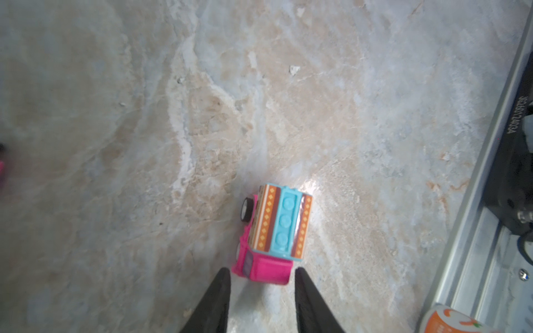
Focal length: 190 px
In the gripper frame, the pink-and-teal car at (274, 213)'s up/down displacement from the approach line is thirty-three millimetres up.
Measured along the approach axis, the fingertips are short of the pink-and-teal car by six millimetres.
The lateral shift required before the jaws line up with the pink-and-teal car is seven millimetres right.
